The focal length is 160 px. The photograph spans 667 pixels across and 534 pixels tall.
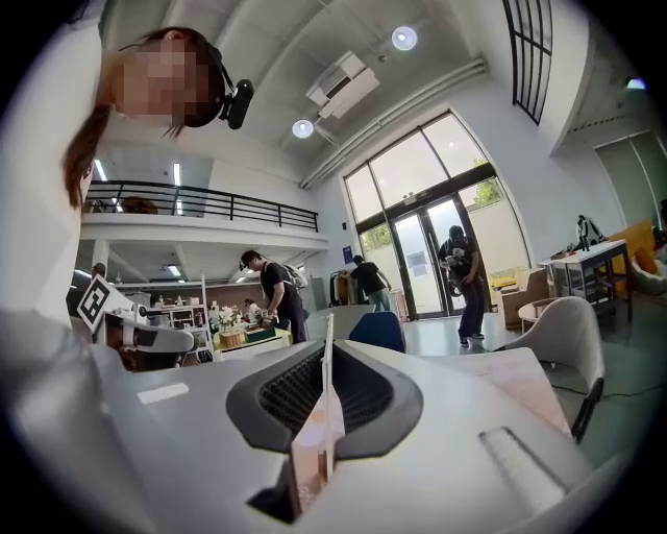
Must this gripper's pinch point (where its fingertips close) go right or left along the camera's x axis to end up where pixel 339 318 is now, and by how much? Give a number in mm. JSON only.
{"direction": "right", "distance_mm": 154}

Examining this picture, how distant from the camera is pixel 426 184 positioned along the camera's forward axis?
304.9 cm

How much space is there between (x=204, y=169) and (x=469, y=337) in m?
6.71

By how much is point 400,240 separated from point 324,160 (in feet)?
11.80

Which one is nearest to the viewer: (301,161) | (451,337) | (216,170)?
(451,337)

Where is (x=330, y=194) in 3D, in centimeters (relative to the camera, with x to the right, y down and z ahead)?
(-4.5, -220.5, 475.0)

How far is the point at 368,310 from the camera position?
276.5 cm

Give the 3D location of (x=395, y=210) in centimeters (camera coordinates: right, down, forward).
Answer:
(153.9, -131.7, 358.5)

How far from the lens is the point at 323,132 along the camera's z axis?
3.61 m

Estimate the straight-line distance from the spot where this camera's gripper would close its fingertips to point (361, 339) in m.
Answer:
1.15

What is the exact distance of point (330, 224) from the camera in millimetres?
4734

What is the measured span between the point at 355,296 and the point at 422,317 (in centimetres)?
163.3

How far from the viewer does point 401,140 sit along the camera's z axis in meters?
3.32

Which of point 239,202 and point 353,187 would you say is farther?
point 353,187

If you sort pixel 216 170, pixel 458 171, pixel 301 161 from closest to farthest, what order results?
pixel 458 171 → pixel 216 170 → pixel 301 161

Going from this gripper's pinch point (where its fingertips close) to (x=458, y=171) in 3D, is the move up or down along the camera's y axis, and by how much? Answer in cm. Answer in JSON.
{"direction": "up", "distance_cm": 200.6}

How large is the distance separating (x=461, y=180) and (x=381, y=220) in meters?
2.03

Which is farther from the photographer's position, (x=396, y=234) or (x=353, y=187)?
(x=353, y=187)

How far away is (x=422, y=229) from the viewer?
319.0 cm

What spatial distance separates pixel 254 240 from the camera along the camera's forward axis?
11.116ft

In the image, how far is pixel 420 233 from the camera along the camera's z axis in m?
3.25

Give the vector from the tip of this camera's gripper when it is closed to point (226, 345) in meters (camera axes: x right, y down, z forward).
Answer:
(-0.814, 0.582, 0.908)

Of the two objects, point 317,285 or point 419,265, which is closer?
point 419,265

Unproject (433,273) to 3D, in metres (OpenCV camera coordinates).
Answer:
(2.174, 0.207, 3.069)

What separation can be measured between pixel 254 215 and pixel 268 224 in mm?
434

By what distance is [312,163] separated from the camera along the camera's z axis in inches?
203.47

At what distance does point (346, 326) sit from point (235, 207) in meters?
3.86
